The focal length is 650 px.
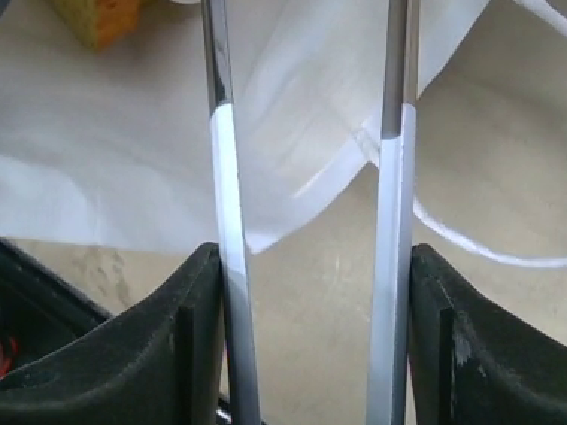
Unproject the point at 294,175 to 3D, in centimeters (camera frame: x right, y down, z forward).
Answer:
(0.5, -1.6, 27.5)

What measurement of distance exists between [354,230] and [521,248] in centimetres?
8.4

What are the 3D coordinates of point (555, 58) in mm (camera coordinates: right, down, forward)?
(118, -66, 269)

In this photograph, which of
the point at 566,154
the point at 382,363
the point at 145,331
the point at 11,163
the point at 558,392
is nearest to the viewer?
the point at 558,392

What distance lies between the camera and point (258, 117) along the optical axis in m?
0.28

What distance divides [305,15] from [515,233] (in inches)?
5.29

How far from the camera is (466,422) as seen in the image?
0.08 m

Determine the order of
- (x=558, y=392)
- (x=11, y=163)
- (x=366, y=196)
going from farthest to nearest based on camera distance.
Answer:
(x=366, y=196)
(x=11, y=163)
(x=558, y=392)

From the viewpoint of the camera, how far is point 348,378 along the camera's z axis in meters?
0.34

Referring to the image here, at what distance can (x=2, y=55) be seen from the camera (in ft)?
0.87

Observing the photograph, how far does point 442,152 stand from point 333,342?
11.6 cm

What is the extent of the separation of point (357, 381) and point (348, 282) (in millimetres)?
52

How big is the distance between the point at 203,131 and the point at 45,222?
94mm

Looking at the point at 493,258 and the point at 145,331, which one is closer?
the point at 145,331

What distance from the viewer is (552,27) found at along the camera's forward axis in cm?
26.9

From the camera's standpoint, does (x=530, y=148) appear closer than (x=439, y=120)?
Yes

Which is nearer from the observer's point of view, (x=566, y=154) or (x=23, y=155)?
(x=23, y=155)

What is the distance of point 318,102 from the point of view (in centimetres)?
27.3

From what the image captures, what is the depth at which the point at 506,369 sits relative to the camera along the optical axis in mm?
76

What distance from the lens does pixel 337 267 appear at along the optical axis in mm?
338

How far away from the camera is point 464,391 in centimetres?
8.2

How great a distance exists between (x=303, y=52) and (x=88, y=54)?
0.10 m

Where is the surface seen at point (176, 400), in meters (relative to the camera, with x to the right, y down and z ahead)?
(-0.014, 0.026, 0.091)
